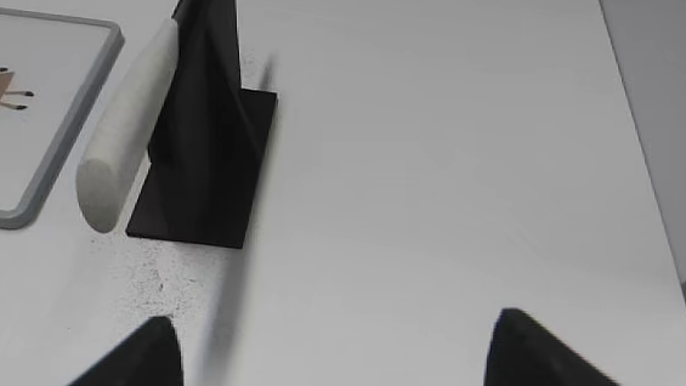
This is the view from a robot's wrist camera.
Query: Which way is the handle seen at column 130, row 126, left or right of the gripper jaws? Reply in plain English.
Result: With respect to the fingers, the handle seen at column 130, row 126 is located on the left.
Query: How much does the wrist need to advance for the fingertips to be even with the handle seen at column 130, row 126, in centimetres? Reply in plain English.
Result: The along-axis distance from the fingertips to the handle seen at column 130, row 126 works out to 16.0 cm.
